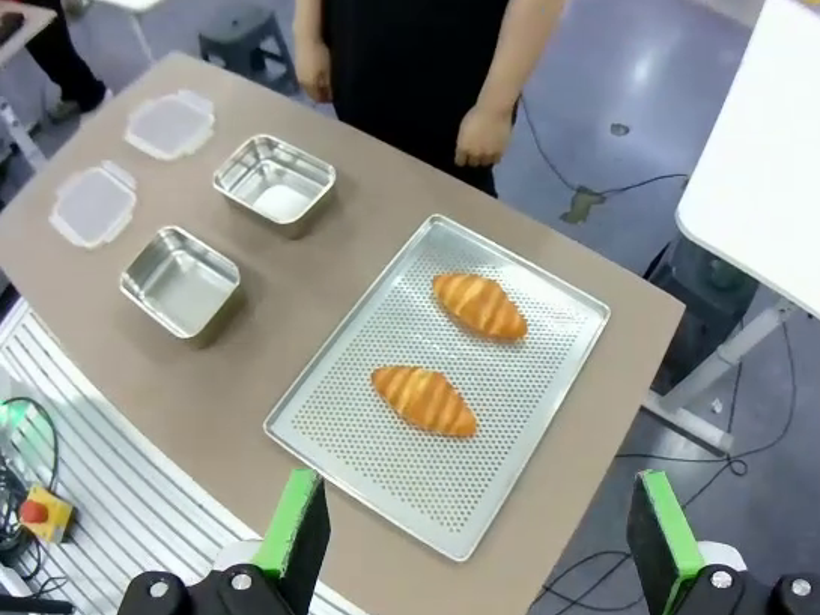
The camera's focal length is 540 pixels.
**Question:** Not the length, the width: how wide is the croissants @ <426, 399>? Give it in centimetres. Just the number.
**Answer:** 7.4

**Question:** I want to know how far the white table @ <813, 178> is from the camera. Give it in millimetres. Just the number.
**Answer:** 960

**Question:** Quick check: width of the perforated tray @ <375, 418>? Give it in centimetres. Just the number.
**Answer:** 30.9

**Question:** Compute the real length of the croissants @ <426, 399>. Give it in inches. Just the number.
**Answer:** 4.9

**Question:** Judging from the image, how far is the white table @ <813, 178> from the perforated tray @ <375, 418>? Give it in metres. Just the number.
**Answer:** 0.968

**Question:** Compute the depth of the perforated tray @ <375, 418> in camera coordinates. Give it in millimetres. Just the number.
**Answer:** 681

